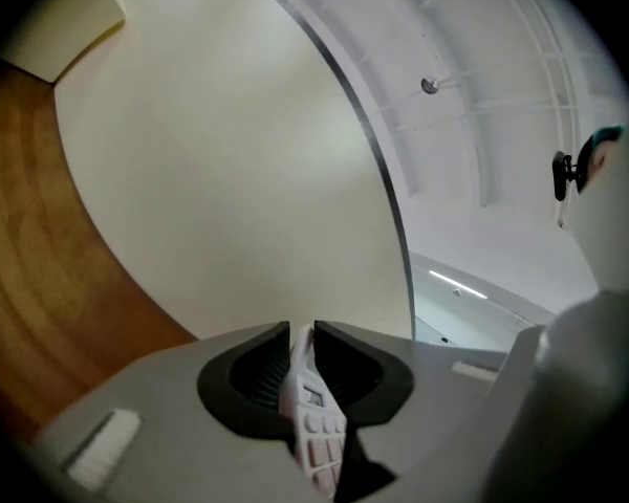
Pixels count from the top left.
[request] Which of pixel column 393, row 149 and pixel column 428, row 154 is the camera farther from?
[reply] Pixel column 393, row 149.
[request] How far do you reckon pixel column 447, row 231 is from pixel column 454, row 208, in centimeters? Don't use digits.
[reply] Fifty-six centimetres.
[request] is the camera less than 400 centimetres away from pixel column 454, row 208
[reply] Yes.
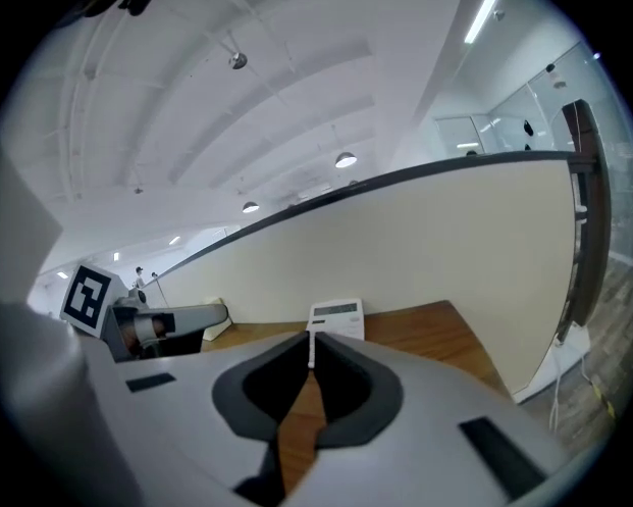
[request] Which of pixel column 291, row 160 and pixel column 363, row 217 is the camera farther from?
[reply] Pixel column 291, row 160.
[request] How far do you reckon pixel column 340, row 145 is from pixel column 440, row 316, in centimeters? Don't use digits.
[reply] Four hundred seventy-six centimetres.
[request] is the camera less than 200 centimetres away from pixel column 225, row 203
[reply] No.
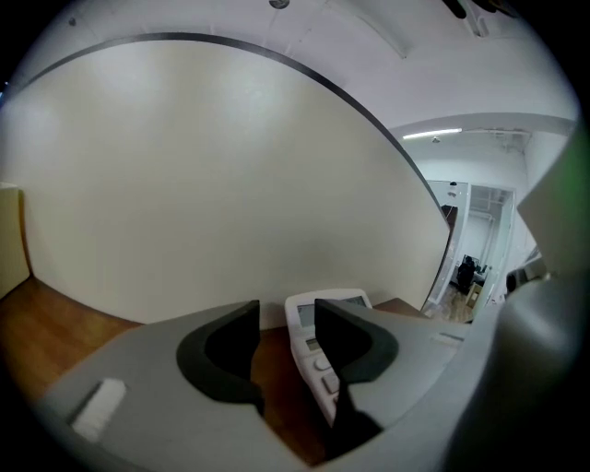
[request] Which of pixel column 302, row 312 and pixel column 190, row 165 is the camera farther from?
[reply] Pixel column 302, row 312.
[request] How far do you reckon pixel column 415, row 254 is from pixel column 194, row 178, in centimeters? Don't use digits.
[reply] Forty centimetres.
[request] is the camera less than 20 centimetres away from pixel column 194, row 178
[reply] Yes.
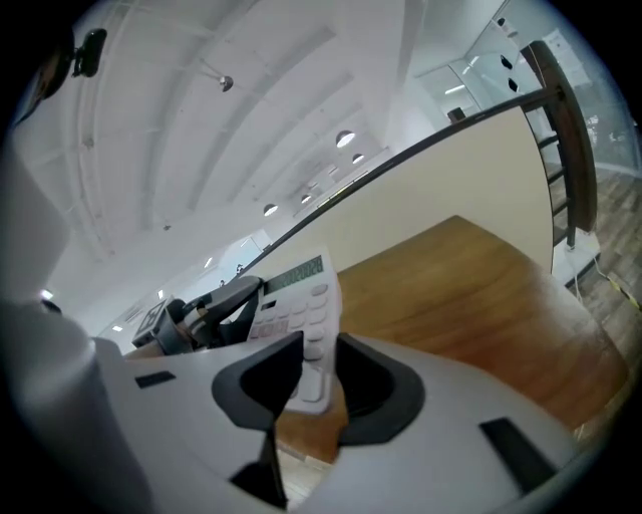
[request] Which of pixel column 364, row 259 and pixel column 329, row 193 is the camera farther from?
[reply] Pixel column 329, row 193.
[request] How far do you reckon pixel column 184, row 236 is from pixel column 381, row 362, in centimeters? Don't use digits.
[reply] Four hundred eighty-seven centimetres.
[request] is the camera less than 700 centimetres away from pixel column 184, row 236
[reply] Yes.
